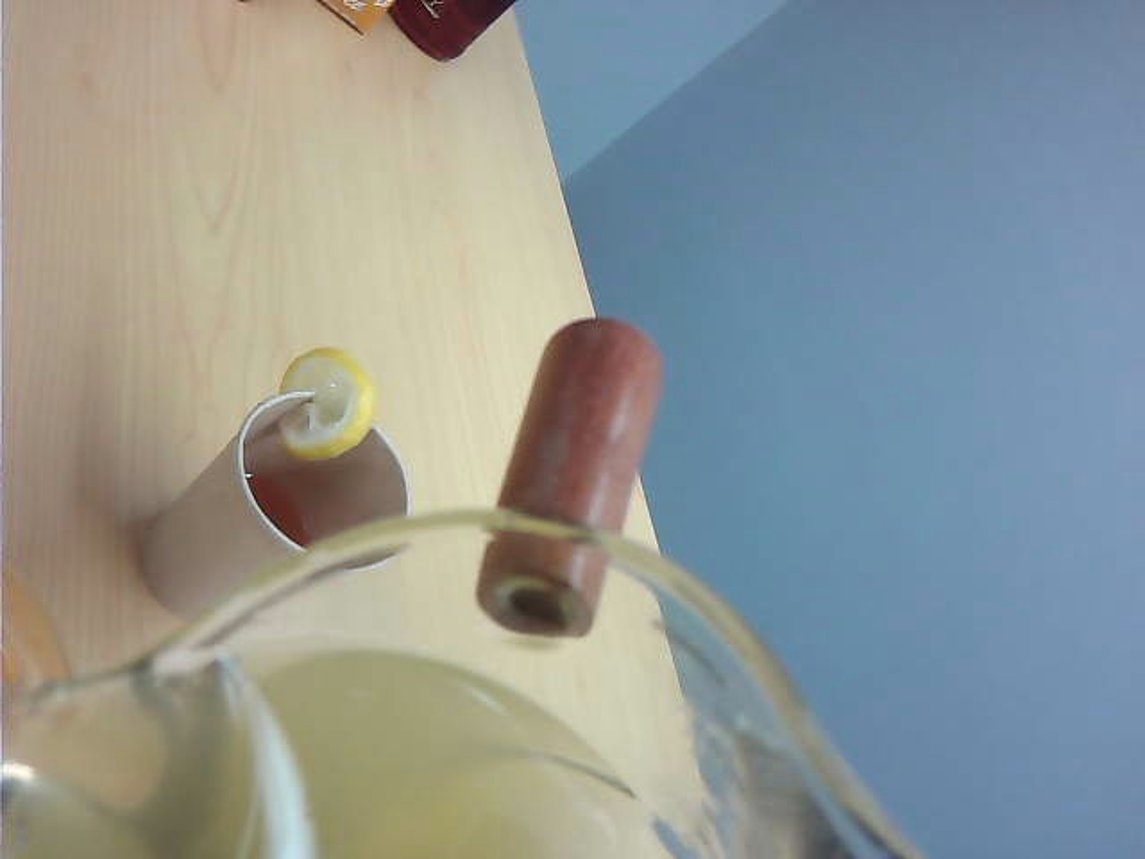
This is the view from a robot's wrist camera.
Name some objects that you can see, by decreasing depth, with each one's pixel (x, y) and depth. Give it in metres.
- lemon slice: [339, 416]; 0.323 m
- white paper cup: [217, 535]; 0.297 m

